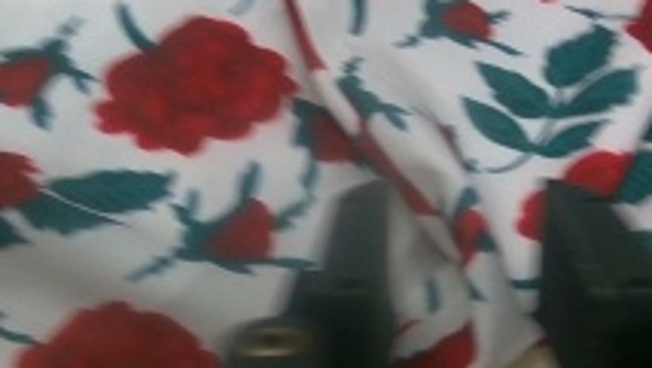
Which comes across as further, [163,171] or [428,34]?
[428,34]

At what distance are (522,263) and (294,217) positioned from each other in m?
0.043

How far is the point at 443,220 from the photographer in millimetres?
103

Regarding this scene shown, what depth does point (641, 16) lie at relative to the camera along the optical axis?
15.8 cm

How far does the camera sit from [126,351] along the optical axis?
107 millimetres

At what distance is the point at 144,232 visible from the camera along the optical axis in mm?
117

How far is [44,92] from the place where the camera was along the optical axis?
0.136 meters

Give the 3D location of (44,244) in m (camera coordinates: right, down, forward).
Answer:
(-0.044, 0.010, 0.109)

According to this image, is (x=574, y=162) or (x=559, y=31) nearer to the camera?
(x=574, y=162)

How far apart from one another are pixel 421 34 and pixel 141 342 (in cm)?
9.0

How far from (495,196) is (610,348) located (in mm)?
46

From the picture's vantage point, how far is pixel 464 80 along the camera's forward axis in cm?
14.5

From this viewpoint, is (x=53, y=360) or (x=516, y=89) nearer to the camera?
(x=53, y=360)

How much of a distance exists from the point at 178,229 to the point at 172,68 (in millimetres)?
38

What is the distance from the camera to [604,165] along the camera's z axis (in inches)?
4.81

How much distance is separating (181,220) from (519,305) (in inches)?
2.38

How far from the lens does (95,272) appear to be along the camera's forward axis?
11.1 centimetres

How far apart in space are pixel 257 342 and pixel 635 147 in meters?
0.094

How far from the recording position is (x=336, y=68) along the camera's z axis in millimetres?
142

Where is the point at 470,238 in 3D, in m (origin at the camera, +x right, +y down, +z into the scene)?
(0.023, 0.008, 0.101)

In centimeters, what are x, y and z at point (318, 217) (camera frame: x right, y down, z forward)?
(-0.1, 0.6, 12.4)

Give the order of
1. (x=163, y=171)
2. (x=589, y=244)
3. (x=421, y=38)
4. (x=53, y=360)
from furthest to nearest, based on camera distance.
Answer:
(x=421, y=38) → (x=163, y=171) → (x=53, y=360) → (x=589, y=244)

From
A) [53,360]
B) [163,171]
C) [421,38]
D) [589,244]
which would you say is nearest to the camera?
[589,244]
